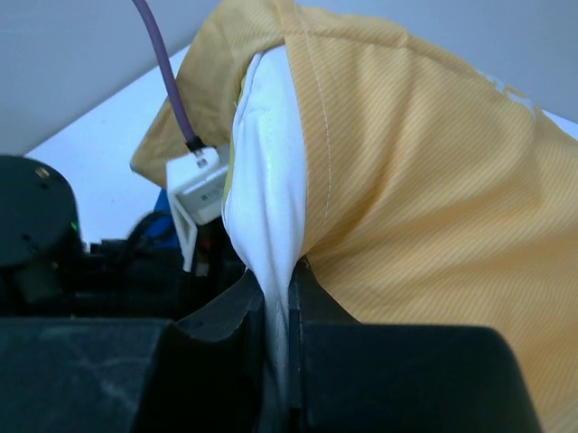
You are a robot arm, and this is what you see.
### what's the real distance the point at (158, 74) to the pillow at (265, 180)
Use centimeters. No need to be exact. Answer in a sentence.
The actual distance between the point at (158, 74) and the pillow at (265, 180) is close to 65 cm.

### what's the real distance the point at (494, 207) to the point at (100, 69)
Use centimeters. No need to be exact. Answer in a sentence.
The actual distance between the point at (494, 207) and the point at (100, 69) is close to 69 cm.

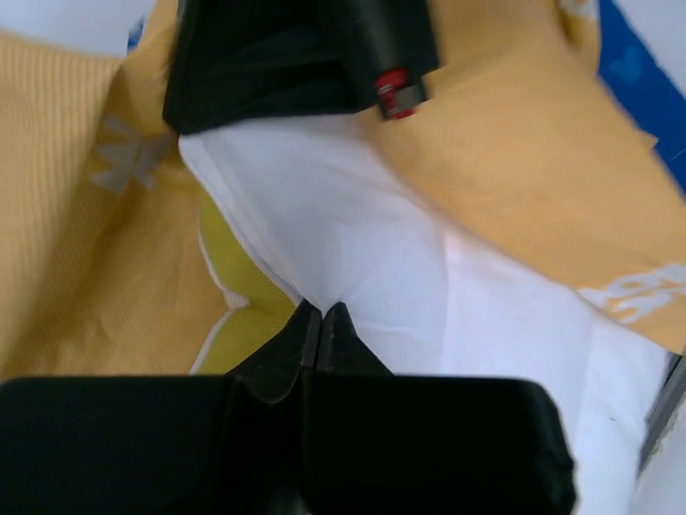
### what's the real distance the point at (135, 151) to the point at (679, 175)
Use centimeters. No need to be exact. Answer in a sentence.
The actual distance between the point at (135, 151) and the point at (679, 175) is close to 49 cm.

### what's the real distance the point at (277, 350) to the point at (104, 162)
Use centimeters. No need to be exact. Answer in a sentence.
The actual distance between the point at (277, 350) and the point at (104, 162) is close to 14 cm.

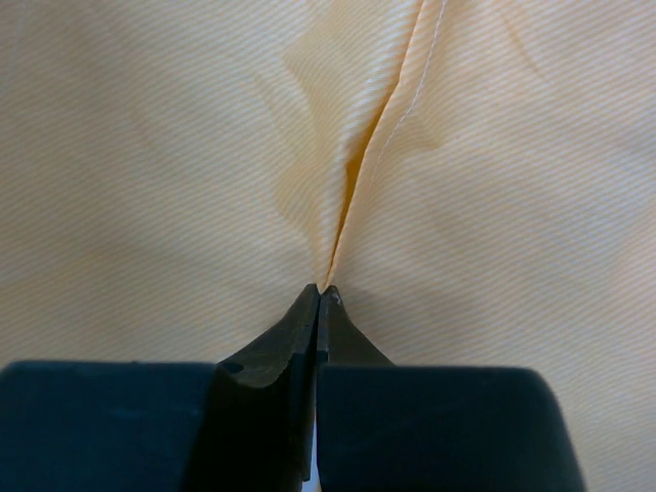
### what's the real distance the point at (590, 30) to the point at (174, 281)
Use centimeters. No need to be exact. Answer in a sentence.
The actual distance between the point at (590, 30) and the point at (174, 281) is close to 18 cm.

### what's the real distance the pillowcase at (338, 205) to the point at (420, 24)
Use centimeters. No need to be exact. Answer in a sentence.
The actual distance between the pillowcase at (338, 205) and the point at (420, 24) is close to 7 cm.

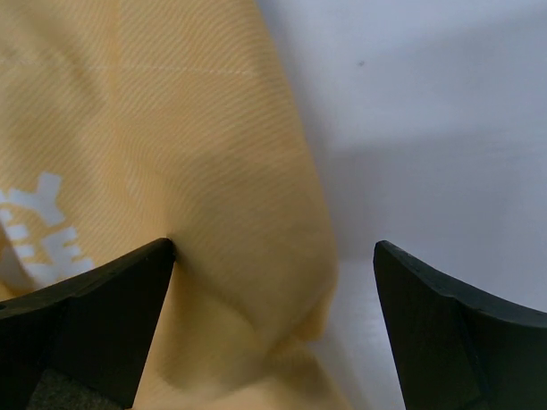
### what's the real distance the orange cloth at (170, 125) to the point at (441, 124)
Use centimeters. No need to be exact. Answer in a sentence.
The actual distance between the orange cloth at (170, 125) and the point at (441, 124) is close to 12 cm.

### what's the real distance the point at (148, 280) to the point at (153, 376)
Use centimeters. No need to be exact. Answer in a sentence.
The actual distance between the point at (148, 280) and the point at (153, 376) is close to 6 cm.

